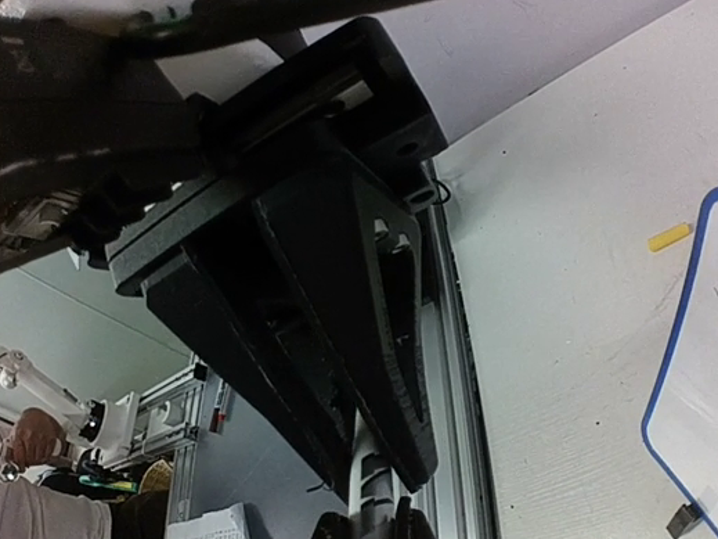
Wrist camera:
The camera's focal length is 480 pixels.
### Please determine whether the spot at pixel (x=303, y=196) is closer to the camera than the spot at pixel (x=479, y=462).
Yes

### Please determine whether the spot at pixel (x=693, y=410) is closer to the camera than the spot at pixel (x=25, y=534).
Yes

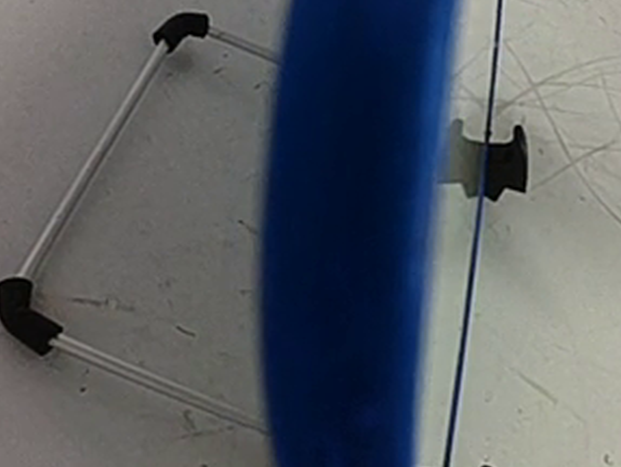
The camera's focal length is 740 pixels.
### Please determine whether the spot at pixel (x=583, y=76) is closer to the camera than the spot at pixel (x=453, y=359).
No

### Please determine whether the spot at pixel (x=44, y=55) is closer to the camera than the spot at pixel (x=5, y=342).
No

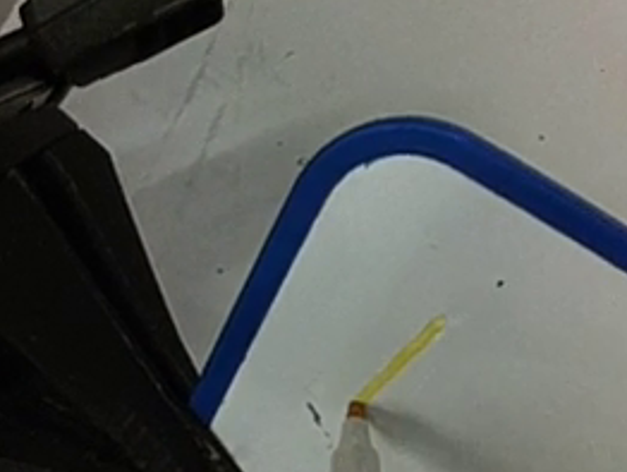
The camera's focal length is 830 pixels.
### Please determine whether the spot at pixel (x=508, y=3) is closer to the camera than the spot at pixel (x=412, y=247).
No

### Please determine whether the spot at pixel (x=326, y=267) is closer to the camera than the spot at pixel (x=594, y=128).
Yes

